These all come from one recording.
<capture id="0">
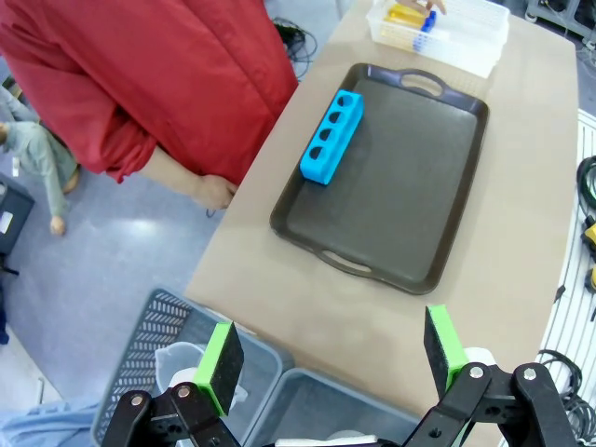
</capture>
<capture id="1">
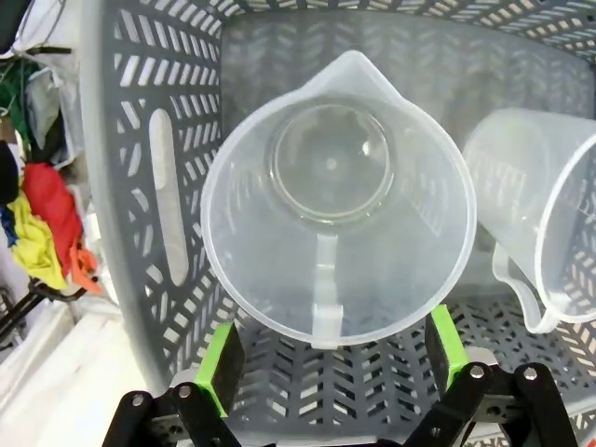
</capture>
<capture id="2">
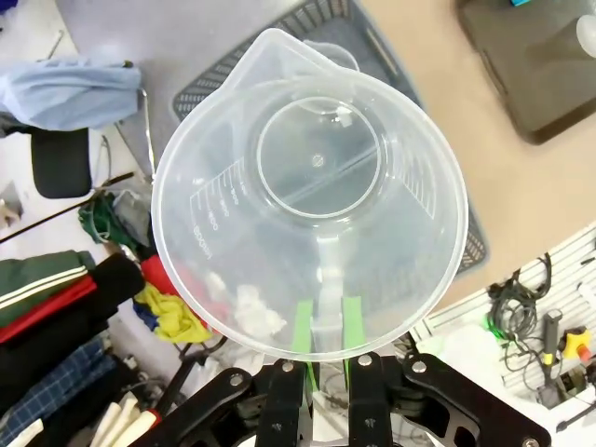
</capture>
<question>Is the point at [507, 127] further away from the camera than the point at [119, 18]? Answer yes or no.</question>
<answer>No</answer>
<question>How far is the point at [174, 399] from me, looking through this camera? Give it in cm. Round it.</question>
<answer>153</answer>
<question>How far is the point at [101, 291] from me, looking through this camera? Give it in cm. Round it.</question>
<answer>121</answer>
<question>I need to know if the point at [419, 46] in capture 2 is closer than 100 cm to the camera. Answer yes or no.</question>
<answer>Yes</answer>
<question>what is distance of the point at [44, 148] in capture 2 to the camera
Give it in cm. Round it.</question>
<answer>121</answer>
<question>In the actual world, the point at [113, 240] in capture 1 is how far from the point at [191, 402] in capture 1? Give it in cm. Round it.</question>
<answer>6</answer>
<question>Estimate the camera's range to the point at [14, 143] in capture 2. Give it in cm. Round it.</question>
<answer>179</answer>
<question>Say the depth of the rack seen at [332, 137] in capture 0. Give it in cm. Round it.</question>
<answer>55</answer>
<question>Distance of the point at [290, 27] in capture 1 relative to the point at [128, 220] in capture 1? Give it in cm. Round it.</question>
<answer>15</answer>
